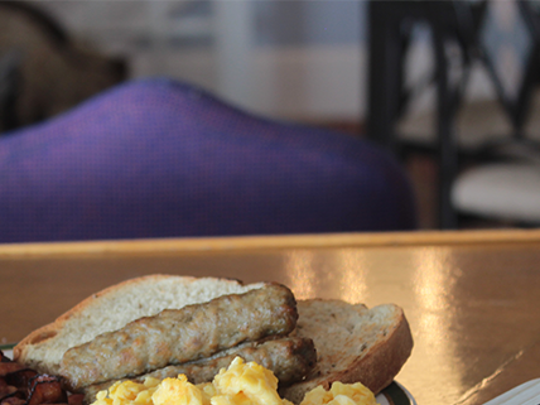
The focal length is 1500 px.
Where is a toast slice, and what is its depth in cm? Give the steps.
Pixel: (117, 314)
Endpoints: (14, 352), (261, 284)
Size in pixels = sqrt((261 - 14)^2 + (352 - 284)^2) = 256 px
Real size ≈ 12.7 cm
Distance from the camera = focal length * real size / size in pixels = 1500 * 12.7 / 256 = 74.4 cm
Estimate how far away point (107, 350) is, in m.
0.60
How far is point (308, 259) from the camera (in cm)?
95.8
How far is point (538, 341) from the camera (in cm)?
78.2
